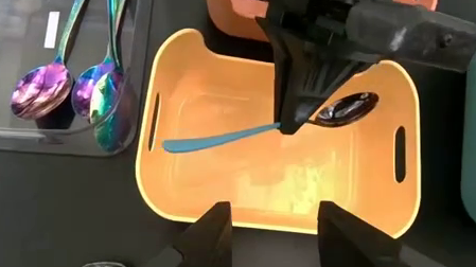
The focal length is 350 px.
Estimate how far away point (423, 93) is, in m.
0.36
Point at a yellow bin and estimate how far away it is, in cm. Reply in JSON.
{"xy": [275, 172], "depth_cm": 31.7}
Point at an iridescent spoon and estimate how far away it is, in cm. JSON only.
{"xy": [41, 92], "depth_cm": 27.4}
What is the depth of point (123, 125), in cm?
29.9
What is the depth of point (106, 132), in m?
0.29
